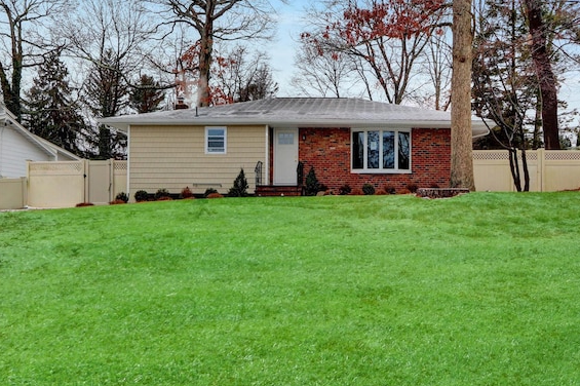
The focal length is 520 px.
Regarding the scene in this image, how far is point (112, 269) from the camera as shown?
19.9ft

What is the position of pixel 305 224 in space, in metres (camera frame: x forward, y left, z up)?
(8.44, -0.25, -0.51)

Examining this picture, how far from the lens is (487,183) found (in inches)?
701

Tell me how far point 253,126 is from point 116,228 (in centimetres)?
917

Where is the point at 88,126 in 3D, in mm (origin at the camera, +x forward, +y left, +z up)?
(33369, 12848, 4225)

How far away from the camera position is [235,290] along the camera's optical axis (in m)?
5.20

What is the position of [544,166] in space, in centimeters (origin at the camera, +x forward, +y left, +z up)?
(1736, -847, 87)

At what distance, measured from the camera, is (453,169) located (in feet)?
39.9

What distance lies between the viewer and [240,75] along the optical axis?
109 ft

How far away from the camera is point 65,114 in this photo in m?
32.5

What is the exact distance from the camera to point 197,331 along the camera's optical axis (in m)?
4.23

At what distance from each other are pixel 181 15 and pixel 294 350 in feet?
82.9

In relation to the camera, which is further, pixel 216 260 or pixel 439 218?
pixel 439 218

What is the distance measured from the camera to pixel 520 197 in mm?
10471

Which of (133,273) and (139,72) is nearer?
(133,273)

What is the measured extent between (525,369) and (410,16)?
934 inches

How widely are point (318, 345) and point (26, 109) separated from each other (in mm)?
32420

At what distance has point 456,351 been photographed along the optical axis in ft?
12.6

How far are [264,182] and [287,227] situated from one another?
29.1ft

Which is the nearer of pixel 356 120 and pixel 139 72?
pixel 356 120

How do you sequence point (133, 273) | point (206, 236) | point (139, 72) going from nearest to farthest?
point (133, 273)
point (206, 236)
point (139, 72)

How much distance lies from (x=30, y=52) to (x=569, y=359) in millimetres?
31602

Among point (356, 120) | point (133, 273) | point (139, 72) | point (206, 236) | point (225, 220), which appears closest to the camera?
point (133, 273)
